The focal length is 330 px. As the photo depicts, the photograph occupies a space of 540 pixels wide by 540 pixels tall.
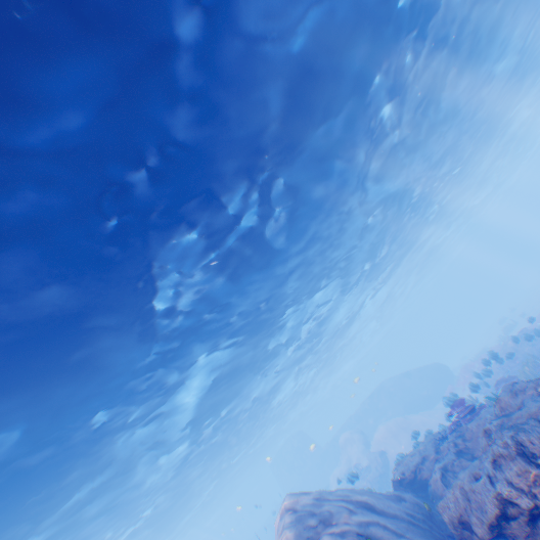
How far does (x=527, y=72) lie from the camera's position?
25.3m

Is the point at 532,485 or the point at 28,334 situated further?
the point at 28,334

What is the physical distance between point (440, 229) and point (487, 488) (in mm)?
39771

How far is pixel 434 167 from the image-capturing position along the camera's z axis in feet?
76.9

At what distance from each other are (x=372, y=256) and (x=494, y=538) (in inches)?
849

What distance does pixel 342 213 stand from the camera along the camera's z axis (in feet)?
56.6

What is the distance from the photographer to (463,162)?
28325mm

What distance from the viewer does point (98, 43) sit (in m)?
6.02

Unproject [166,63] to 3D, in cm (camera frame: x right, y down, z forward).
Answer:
(-210, -418, 698)

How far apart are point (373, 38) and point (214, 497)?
2088 inches

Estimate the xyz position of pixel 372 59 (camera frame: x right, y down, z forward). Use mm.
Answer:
(3538, -7152, 11521)

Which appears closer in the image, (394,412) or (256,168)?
(256,168)

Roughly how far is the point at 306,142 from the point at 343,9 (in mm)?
3638

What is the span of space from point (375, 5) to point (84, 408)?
16.4 metres

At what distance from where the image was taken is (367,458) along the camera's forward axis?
85.0 feet

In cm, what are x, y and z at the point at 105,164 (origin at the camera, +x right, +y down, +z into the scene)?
(-353, -226, 730)

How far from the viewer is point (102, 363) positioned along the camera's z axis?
11.1 m

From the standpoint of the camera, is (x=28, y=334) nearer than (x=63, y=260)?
No

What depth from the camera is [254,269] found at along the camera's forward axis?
47.2 ft

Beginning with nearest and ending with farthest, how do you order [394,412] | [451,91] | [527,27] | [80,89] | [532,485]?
[532,485] < [80,89] < [451,91] < [527,27] < [394,412]

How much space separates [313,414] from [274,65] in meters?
72.0

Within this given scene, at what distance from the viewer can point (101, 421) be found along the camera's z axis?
13.2 m

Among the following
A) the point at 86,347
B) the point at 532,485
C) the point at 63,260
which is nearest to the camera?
the point at 532,485
